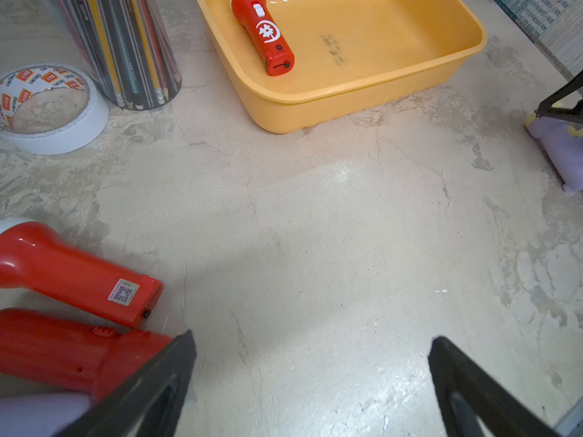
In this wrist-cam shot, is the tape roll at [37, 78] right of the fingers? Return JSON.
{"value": false}
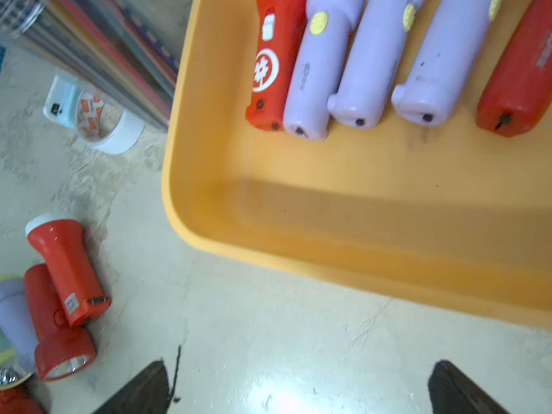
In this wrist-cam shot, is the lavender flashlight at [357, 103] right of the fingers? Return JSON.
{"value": true}
